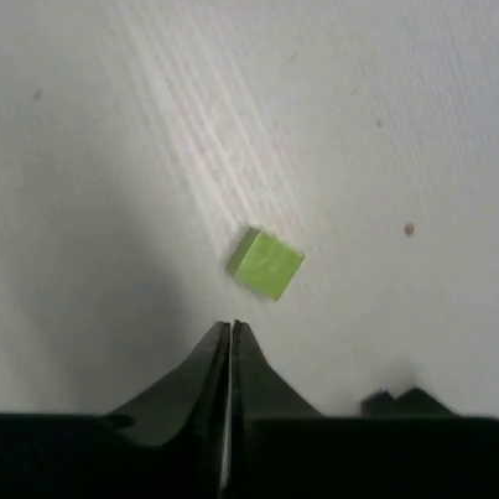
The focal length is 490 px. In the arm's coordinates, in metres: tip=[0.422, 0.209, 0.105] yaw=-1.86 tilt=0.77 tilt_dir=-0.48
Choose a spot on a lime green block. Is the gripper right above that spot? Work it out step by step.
Lime green block: pixel (264, 264)
Spot straight below the gripper: (205, 290)
Gap right in the picture ≈ 0.024 m
Gap up in the picture ≈ 0.015 m
Picture right, in the arm's axes = (cos(yaw), sin(yaw)) = (cos(-1.86), sin(-1.86)) = (-0.285, -0.958)
Picture up, in the arm's axes = (-sin(yaw), cos(yaw)) = (0.958, -0.285)
Move = gap right · picture right + gap up · picture up = 0.024 · (-0.285, -0.958) + 0.015 · (0.958, -0.285) = (0.008, -0.027) m
Target = tip + move = (0.422, 0.209) + (0.008, -0.027) = (0.430, 0.182) m
Distance to move = √(0.008² + (-0.027)²) = 0.028 m
Lined up (within 0.02 m)? 0.028 ≥ 0.02, so no
